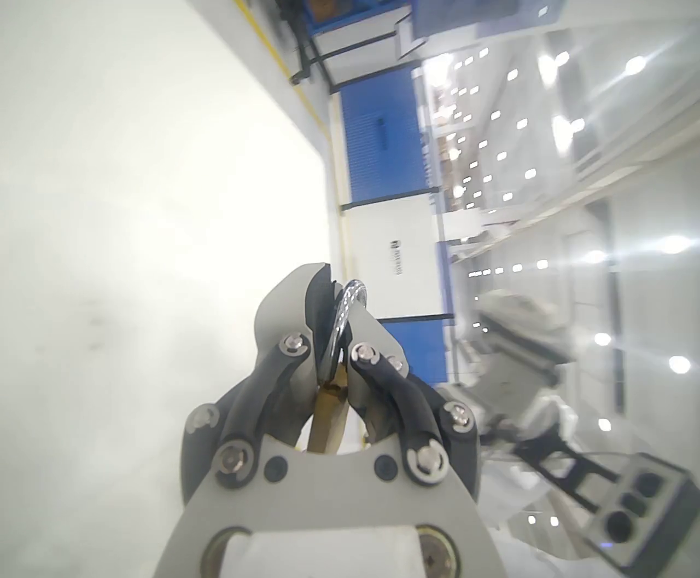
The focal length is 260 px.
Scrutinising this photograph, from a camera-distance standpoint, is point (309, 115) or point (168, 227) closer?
point (168, 227)

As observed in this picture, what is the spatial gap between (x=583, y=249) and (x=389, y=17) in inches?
207.11

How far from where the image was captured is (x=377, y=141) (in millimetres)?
3108

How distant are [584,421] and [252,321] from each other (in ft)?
23.49

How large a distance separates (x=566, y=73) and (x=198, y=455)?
640.4cm

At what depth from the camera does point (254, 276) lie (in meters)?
0.37

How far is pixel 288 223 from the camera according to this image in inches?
18.85

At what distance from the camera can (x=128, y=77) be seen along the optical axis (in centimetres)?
20.2

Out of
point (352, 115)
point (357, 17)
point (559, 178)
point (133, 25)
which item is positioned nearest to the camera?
point (133, 25)

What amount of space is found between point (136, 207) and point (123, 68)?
0.384 ft

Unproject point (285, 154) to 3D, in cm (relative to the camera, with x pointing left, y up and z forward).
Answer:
(10.2, 25.1, 48.4)

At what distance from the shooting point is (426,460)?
0.06 metres

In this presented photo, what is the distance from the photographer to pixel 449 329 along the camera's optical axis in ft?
9.75

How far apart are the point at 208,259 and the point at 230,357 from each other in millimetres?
117

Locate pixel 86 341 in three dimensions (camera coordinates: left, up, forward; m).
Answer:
(0.173, -0.036, 0.169)

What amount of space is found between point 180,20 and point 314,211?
1.287 feet

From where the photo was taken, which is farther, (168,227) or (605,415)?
(605,415)

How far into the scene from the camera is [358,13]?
7.330 feet

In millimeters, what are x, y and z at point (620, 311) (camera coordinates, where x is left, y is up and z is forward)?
(-5000, -401, 4330)

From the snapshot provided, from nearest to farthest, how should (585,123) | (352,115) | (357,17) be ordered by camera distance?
(357,17) < (352,115) < (585,123)

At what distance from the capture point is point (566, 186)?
175.53 inches

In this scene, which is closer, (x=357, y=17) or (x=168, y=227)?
(x=168, y=227)

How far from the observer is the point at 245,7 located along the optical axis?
157.4 cm
